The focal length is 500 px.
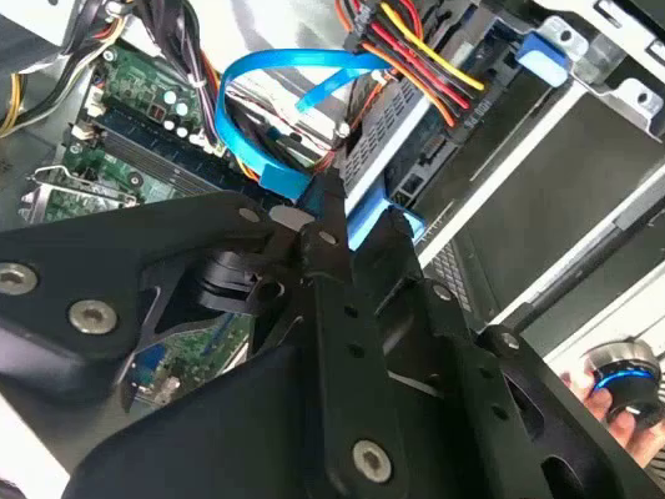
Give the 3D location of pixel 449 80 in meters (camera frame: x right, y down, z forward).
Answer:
(0.044, -0.063, 0.185)

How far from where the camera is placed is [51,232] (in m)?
0.077

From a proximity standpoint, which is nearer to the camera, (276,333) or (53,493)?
(53,493)

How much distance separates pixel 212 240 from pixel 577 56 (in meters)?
0.135

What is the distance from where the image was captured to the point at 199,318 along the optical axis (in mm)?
102

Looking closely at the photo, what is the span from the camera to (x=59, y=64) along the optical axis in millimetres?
323

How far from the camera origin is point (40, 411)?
62 millimetres

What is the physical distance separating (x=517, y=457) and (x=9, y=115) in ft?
1.200

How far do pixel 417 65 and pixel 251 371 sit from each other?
5.80 inches

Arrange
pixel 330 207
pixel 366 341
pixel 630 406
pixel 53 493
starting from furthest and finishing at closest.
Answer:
pixel 630 406, pixel 330 207, pixel 366 341, pixel 53 493

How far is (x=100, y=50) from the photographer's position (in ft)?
0.987

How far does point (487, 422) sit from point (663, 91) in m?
0.142

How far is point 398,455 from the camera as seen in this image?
0.066m

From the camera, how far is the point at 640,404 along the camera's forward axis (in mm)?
433

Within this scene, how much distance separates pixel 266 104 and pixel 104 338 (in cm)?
30.3

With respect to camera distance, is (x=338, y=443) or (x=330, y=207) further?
(x=330, y=207)

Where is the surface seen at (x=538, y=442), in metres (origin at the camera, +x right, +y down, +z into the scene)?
(0.041, 0.038, 0.099)

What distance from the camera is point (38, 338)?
0.060m

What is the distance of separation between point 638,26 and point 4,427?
184 millimetres

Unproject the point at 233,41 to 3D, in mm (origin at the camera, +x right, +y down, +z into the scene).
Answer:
(-65, -138, 325)

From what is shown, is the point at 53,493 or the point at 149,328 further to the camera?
the point at 149,328

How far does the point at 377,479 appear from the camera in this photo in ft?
0.201

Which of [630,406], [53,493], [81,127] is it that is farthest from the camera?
[630,406]
